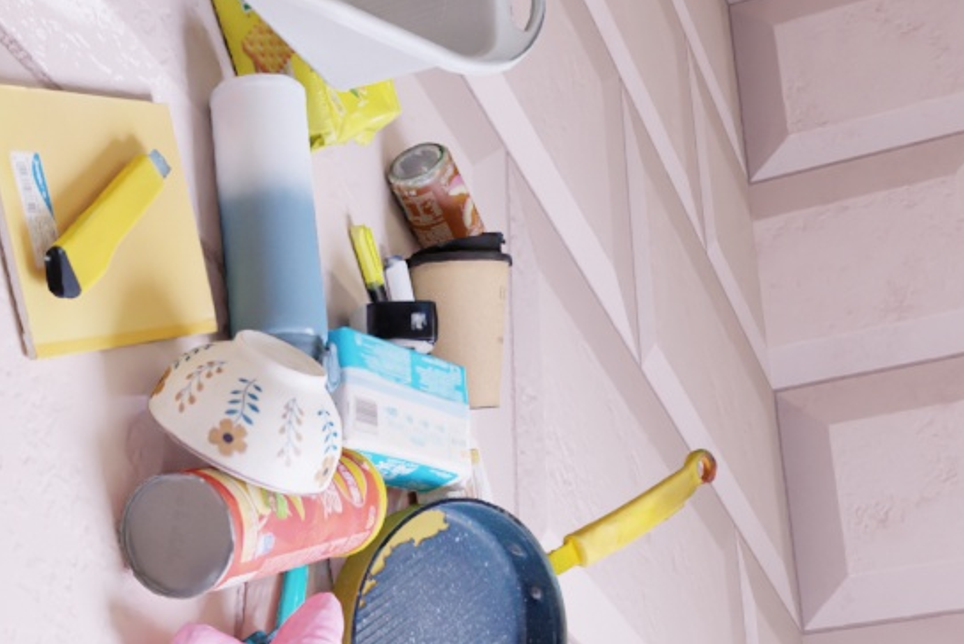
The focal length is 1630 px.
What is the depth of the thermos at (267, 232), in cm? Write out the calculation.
Edge pixels: (277, 74), (303, 353)
True span across the view ≈ 18.0 cm
Span in pixels = √((303 - 277)² + (353 - 74)²) = 280 px
Distance from the camera = focal length · true span / span in pixels = 1630 · 18.0 / 280 = 104.8 cm
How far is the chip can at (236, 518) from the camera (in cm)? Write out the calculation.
Edge pixels: (118, 543), (387, 502)
True span across the view ≈ 16.0 cm
Span in pixels = √((387 - 118)² + (543 - 502)²) = 272 px
Distance from the camera = focal length · true span / span in pixels = 1630 · 16.0 / 272 = 95.9 cm
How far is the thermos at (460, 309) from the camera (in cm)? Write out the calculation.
Edge pixels: (452, 240), (497, 407)
True span across the view ≈ 14.3 cm
Span in pixels = √((497 - 452)² + (407 - 240)²) = 173 px
Distance from the camera = focal length · true span / span in pixels = 1630 · 14.3 / 173 = 134.7 cm
